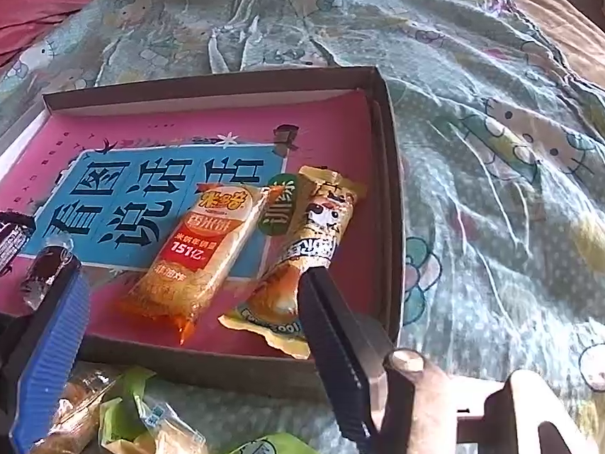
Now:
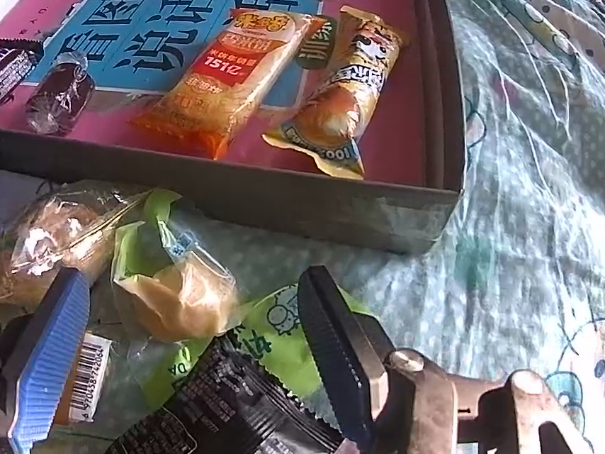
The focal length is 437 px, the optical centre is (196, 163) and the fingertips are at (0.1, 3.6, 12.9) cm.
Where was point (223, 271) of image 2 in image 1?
[193, 433]
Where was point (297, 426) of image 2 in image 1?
out of view
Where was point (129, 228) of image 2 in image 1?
[111, 404]
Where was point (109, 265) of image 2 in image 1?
[96, 433]
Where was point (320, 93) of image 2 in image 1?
[272, 273]
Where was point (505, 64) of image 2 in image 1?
[463, 194]
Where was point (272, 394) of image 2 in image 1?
out of view
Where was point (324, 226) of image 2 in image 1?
[281, 388]
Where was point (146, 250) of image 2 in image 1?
[127, 419]
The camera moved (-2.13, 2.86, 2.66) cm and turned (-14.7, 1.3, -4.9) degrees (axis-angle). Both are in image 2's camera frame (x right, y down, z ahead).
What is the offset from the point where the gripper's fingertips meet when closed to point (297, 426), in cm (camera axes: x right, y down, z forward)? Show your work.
Match in image 1: out of view, so can't triangulate
Depth by eye ≈ 11.0 cm
Right of the camera ≈ 3.0 cm
Down from the camera ≈ 7.8 cm
From the fingertips = (right, down, depth) − fingertips = (3.0, 7.8, 11.0) − (0.1, 3.6, 12.9) = (2.9, 4.2, -1.9) cm
If I closed now, would that point be between the fingertips? no
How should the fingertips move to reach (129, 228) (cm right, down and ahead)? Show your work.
Match in image 1: (111, 404)
Lens distortion: too large to triangulate
Depth by eye ≈ 14.3 cm
Right of the camera = (x − centre x) × depth ÷ focal length = (129 − 196) × 14.3 ÷ 437 = -2.2 cm
Down from the camera = (y − centre y) × depth ÷ focal length = (228 − 163) × 14.3 ÷ 437 = 2.1 cm
From the fingertips = (right, down, depth) − fingertips = (-2.2, 2.1, 14.3) − (0.1, 3.6, 12.9) = (-2.3, -1.5, 1.4) cm
If I closed now, would that point be between the fingertips? no
